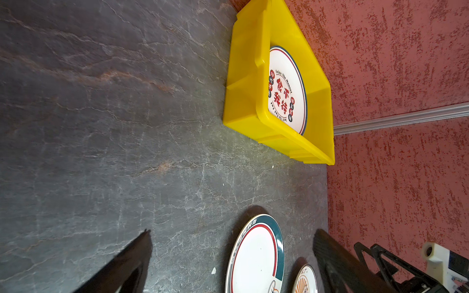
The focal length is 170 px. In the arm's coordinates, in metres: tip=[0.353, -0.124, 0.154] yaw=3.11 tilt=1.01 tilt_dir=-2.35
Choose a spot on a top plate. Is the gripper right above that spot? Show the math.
Top plate: pixel (254, 274)
Going straight down, the gripper lands at: (142, 210)
Error right in the picture ~ 0.209 m
Error up in the picture ~ -0.131 m
Picture right, in the arm's axes = (cos(yaw), sin(yaw)) = (cos(3.11), sin(3.11)) = (-1.000, 0.032)
Picture up, in the arm's axes = (-sin(yaw), cos(yaw)) = (-0.032, -1.000)
Move = error right * picture right + error up * picture up = 0.209 * (-1.000, 0.032) + (-0.131) * (-0.032, -1.000) = (-0.205, 0.138) m
Target = tip + move = (0.353, -0.124) + (-0.205, 0.138) = (0.148, 0.014) m
Length of the move = sqrt((-0.205)**2 + 0.138**2) = 0.247 m
Lined up (within 0.02 m)? 0.247 >= 0.02, so no
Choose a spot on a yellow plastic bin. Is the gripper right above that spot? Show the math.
Yellow plastic bin: pixel (248, 117)
Going straight down, the gripper lands at: (142, 210)
Error right in the picture ~ 0.111 m
Error up in the picture ~ 0.119 m
Picture right, in the arm's axes = (cos(yaw), sin(yaw)) = (cos(3.11), sin(3.11)) = (-1.000, 0.032)
Picture up, in the arm's axes = (-sin(yaw), cos(yaw)) = (-0.032, -1.000)
Move = error right * picture right + error up * picture up = 0.111 * (-1.000, 0.032) + 0.119 * (-0.032, -1.000) = (-0.115, -0.115) m
Target = tip + move = (0.353, -0.124) + (-0.115, -0.115) = (0.238, -0.239) m
Length of the move = sqrt((-0.115)**2 + (-0.115)**2) = 0.163 m
Lined up (within 0.02 m)? 0.163 >= 0.02, so no
